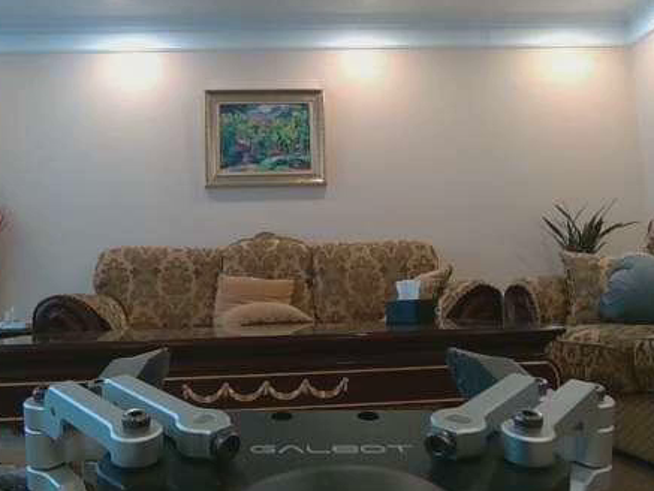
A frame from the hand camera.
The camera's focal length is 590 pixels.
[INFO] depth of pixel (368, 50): 161.0 inches
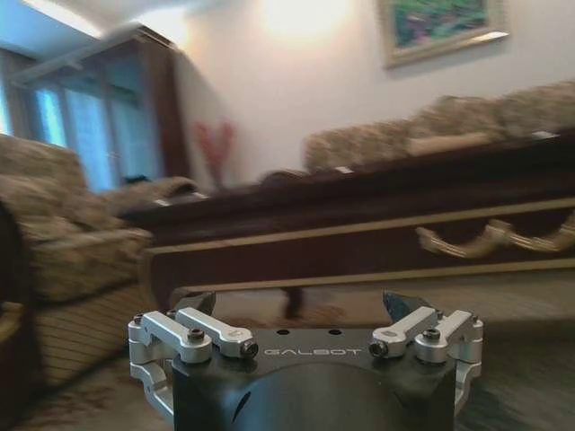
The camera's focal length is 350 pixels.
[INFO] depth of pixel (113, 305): 48.5 inches
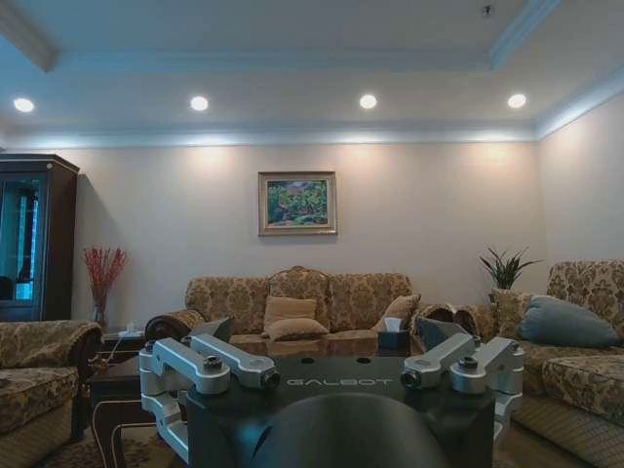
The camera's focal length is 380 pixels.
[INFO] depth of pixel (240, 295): 136.5 inches
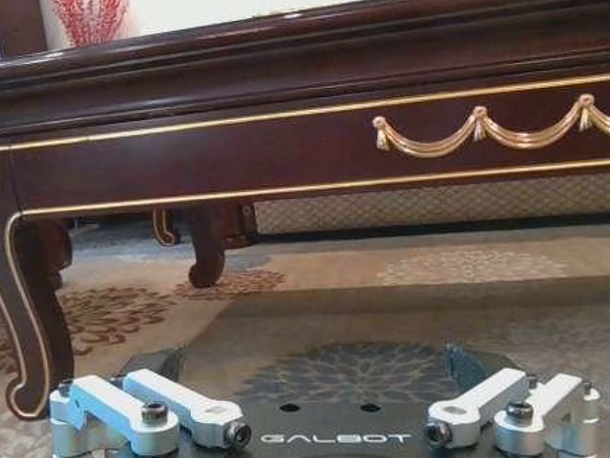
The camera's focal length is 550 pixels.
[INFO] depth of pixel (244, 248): 77.4 inches
